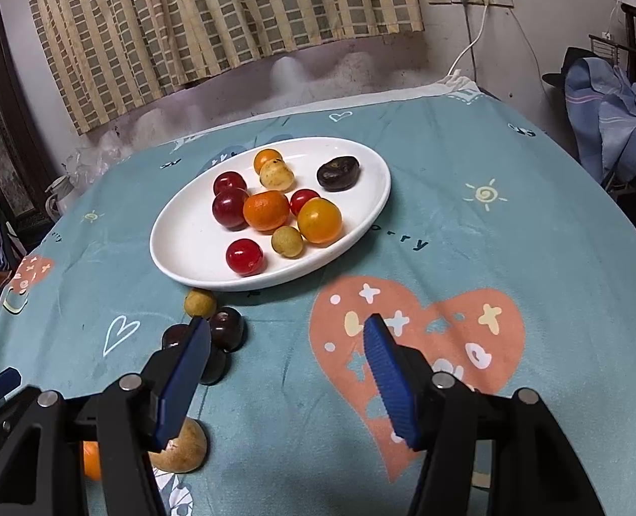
Give me the range from the camera to the spot at 339,181. Measure in cm. Answer: around 31.4 centimeters
Give me the range from the camera to the teal-clothed counter @ 544,266. Measure in cm. Answer: around 18.9 centimeters
Give me the range from the camera to the spot at 189,59. Measure in cm. Answer: around 78.0 centimeters
